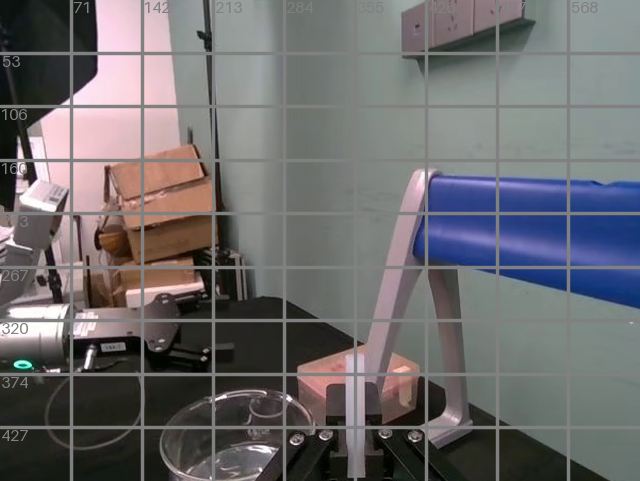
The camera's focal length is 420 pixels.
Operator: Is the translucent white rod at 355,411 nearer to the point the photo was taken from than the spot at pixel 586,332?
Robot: yep
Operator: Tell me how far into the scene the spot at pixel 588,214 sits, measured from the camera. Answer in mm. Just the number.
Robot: 243
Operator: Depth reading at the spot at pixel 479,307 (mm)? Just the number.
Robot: 783
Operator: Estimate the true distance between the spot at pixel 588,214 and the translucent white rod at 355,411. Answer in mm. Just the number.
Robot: 189
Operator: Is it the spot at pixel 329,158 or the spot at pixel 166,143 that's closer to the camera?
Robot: spot at pixel 329,158
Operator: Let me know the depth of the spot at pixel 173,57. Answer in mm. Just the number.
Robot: 2411
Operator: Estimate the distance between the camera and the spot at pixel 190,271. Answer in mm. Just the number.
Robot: 1746
